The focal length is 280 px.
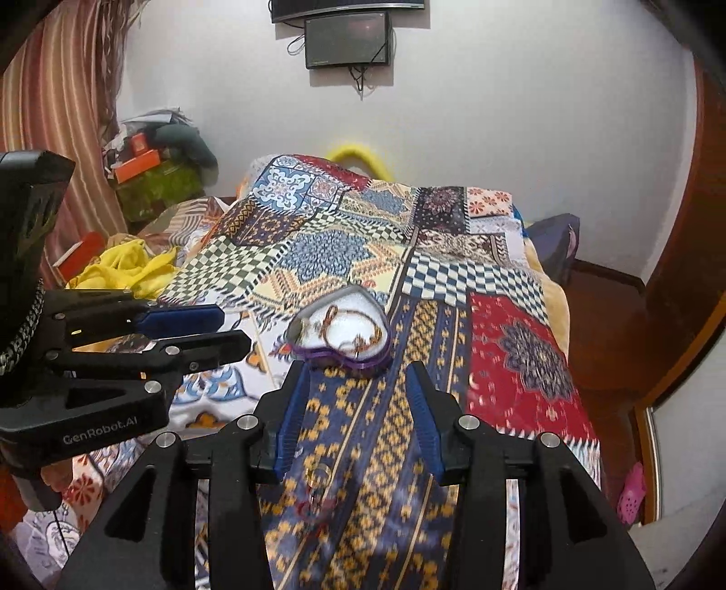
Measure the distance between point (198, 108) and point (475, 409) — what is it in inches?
76.97

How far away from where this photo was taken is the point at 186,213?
3.228 feet

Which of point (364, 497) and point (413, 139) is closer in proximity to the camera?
point (364, 497)

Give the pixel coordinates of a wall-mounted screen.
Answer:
[348, 41]

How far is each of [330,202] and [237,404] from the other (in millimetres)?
503

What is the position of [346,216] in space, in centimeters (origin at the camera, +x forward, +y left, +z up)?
(60.7, 1.5, 18.6)

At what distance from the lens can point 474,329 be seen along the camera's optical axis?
0.930ft

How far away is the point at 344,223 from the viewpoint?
587mm

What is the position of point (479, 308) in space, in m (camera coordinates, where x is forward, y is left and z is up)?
(0.322, -0.155, -0.010)

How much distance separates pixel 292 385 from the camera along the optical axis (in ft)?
0.330

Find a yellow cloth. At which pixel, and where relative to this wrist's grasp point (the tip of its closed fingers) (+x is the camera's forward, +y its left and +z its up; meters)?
(132,268), offset (0.430, 0.578, 0.119)

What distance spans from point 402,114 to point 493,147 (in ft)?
1.547

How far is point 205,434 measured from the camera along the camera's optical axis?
199mm

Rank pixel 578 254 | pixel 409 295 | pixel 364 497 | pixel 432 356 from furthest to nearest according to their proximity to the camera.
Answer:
pixel 578 254 > pixel 409 295 > pixel 432 356 > pixel 364 497

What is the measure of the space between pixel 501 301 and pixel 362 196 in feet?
1.549

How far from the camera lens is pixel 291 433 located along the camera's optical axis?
8.2 cm

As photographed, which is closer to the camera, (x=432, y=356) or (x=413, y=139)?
(x=432, y=356)

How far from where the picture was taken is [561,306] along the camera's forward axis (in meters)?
0.401

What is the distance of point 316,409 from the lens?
232mm
